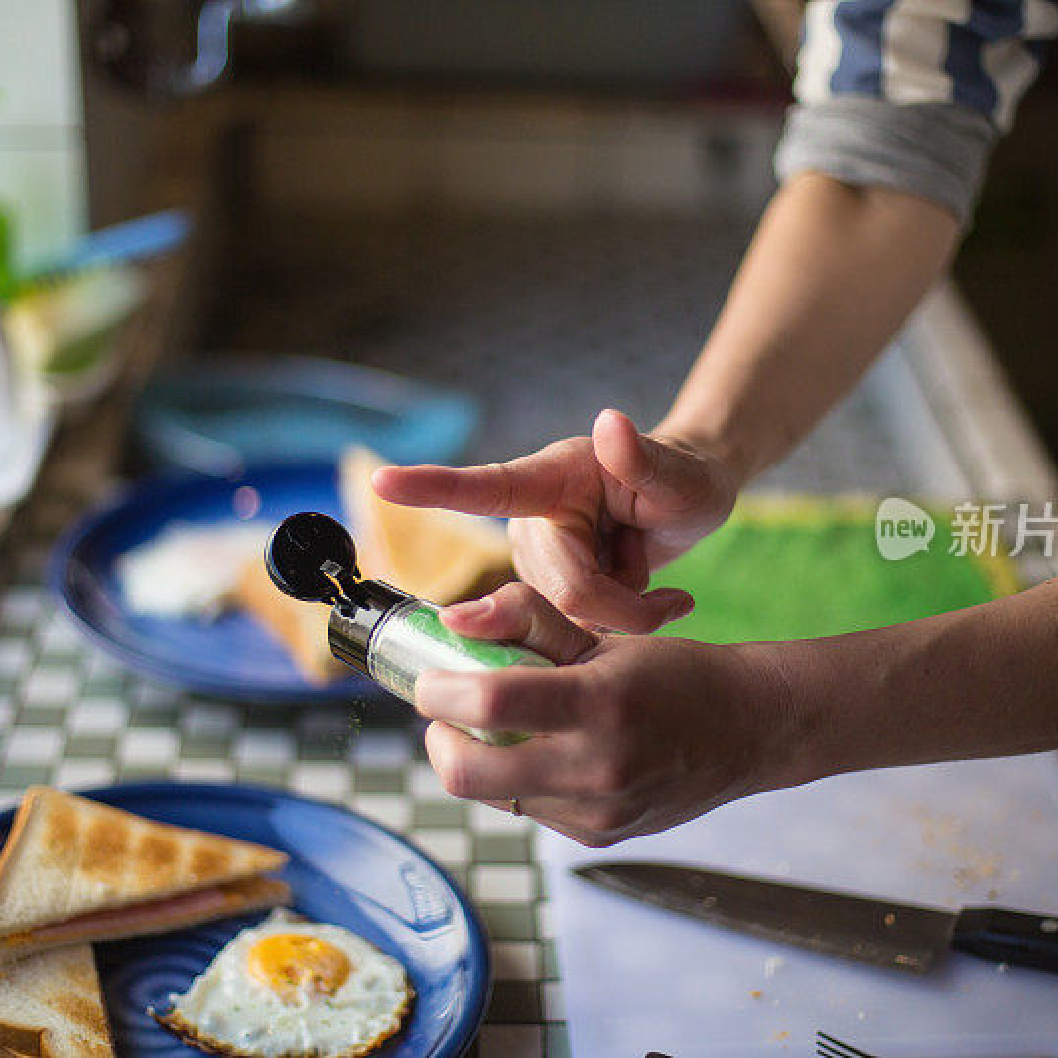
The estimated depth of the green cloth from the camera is 1.185 meters.
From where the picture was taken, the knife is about 0.915 meters away.
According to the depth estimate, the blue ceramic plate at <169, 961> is 0.885 meters from the camera.
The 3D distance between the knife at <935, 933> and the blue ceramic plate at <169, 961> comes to 0.299 meters.
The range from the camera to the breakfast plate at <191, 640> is 1.105 meters.
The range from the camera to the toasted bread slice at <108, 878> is 0.887 meters.
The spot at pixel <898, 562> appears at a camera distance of 1.196 meters.
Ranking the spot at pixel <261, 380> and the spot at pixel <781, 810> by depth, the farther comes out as the spot at pixel <261, 380>.
